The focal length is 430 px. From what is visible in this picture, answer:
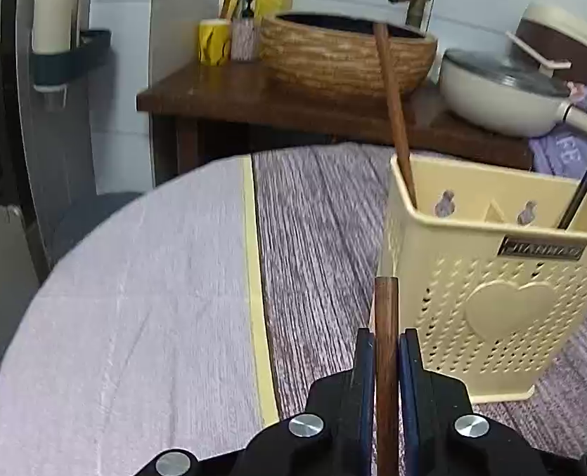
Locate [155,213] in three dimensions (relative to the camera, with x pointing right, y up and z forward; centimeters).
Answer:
(-14.9, 2.5, 44.8)

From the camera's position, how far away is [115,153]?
95.6 centimetres

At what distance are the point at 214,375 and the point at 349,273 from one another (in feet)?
0.526

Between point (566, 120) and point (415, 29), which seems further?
point (415, 29)

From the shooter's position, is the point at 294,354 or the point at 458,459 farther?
the point at 294,354

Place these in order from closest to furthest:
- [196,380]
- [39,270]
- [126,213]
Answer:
[196,380] < [126,213] < [39,270]

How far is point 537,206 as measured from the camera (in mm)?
253

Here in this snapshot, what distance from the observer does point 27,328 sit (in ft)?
1.005

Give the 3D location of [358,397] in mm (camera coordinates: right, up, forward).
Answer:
(13, -36, 92)

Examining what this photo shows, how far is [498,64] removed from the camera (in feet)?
2.524

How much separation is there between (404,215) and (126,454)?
222 millimetres

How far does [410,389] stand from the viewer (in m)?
0.092

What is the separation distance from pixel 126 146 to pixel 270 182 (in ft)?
1.939

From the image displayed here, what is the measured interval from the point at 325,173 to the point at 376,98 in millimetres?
357

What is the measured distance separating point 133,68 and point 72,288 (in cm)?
64.5

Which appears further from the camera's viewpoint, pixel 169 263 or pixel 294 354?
pixel 169 263

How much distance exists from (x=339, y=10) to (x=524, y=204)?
1005mm

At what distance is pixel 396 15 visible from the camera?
1042mm

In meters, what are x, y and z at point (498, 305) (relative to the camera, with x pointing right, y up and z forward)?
(0.112, -0.038, 0.219)

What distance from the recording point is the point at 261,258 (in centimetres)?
40.3

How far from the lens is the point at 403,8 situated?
1.026 meters

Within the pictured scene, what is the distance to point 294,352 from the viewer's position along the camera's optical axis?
316 millimetres

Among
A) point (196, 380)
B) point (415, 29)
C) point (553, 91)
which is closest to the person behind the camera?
point (196, 380)
